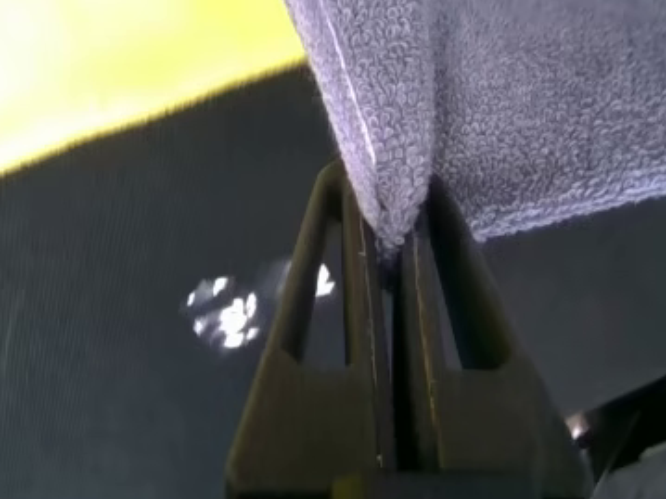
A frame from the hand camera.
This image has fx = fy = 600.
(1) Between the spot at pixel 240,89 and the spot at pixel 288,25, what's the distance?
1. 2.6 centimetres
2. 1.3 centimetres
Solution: 1
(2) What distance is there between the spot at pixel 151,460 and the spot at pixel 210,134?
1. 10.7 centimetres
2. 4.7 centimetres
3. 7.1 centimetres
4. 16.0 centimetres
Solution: 4
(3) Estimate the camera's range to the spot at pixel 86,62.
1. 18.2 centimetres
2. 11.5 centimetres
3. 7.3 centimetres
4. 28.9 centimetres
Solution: 1
